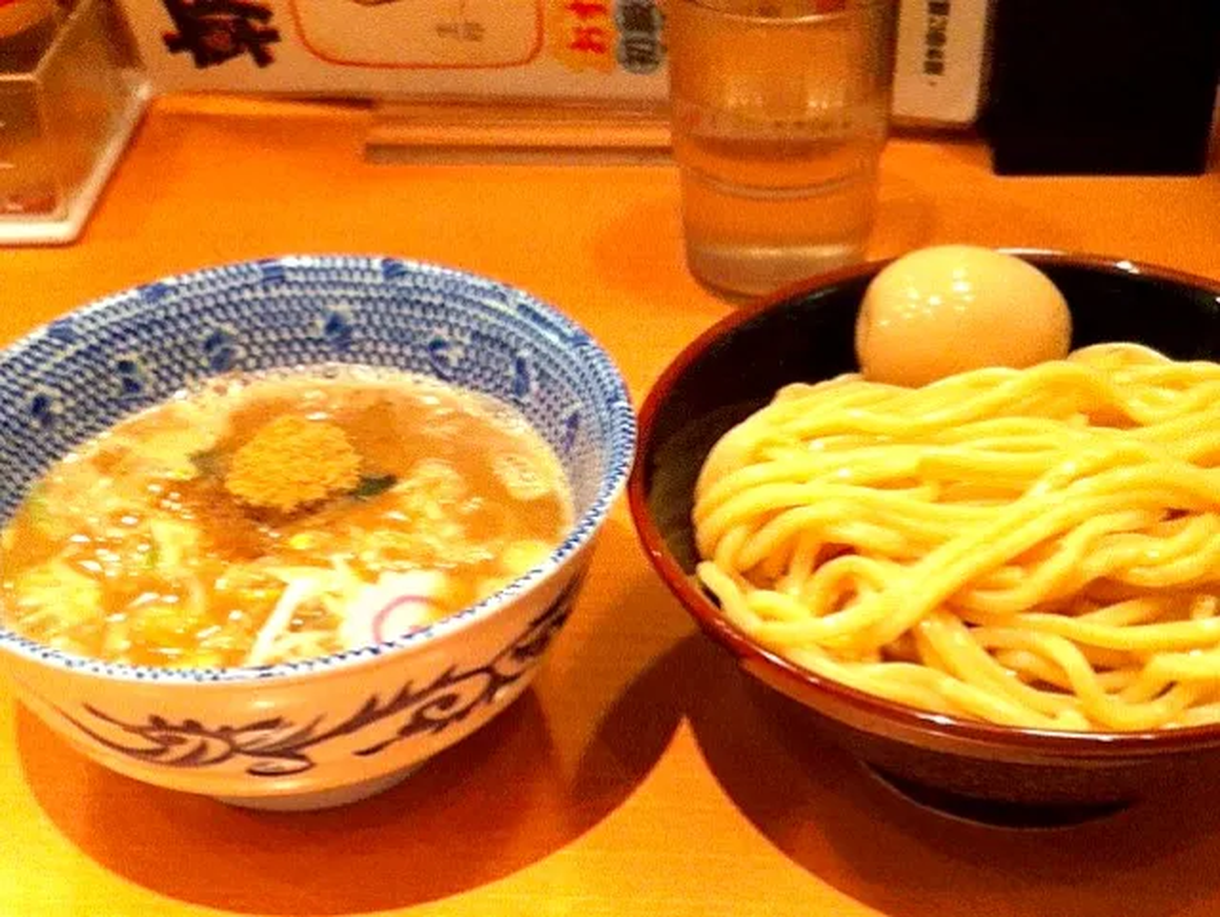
Can you tell how far the soft boiled egg is from the camera? No need to be exact. Say it as you would aloud.
Answer: fifty-six centimetres
Can you tell how far the grated ginger mound is from the camera? No need to be exact. Say it as you would aloud.
Answer: fifty-five centimetres
The grated ginger mound, length end to end? No need to be exact. Say it as you would aloud.
Answer: three centimetres
Sanity check: how long is the soft boiled egg really? No need to be exact. Say it as you would aloud.
Answer: five centimetres
